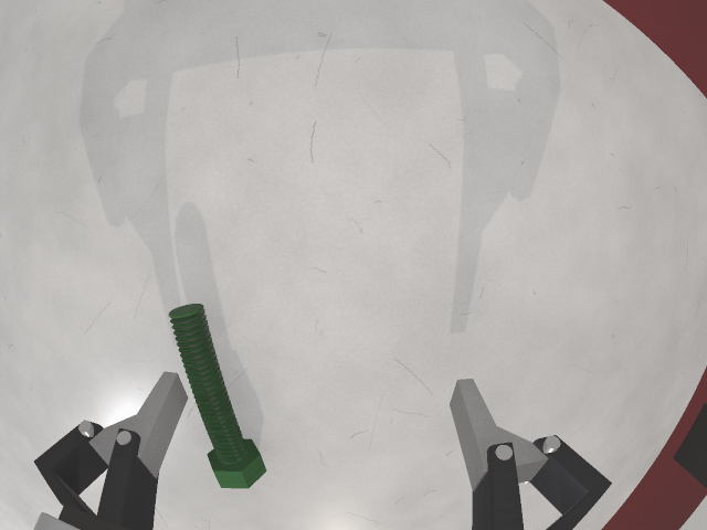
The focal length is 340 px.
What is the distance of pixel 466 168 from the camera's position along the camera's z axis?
3.99 inches

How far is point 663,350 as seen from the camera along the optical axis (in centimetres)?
12.2

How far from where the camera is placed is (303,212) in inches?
4.00

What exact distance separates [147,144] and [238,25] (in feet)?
0.16

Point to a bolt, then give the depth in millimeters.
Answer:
[214, 401], 98 millimeters

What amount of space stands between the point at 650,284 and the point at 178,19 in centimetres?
21.6

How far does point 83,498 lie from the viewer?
0.12 m

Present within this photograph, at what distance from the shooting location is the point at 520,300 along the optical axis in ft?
0.36

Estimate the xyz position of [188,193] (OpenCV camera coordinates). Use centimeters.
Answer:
(-5.2, -2.3, 9.8)

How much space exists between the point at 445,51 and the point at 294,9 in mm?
51

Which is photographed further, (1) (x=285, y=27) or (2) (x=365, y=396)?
(2) (x=365, y=396)

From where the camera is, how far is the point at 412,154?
0.10 metres

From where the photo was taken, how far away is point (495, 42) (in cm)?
9.3

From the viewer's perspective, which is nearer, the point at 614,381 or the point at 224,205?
the point at 224,205

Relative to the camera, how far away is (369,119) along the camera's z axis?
0.319 ft

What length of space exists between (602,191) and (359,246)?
9.5cm

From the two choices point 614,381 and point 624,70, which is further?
point 614,381

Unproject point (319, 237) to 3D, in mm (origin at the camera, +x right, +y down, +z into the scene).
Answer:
(-10, -8, 103)
